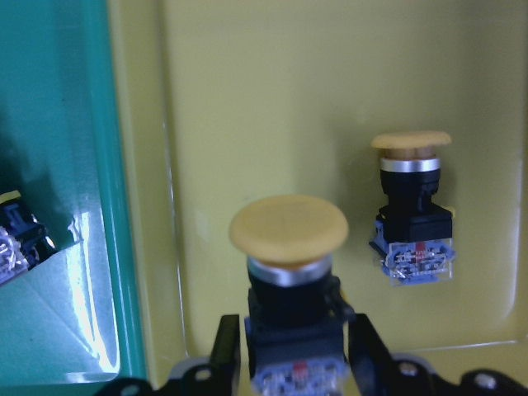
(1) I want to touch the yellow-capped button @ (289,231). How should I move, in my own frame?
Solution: 0.004 m left, 0.049 m up and 0.023 m back
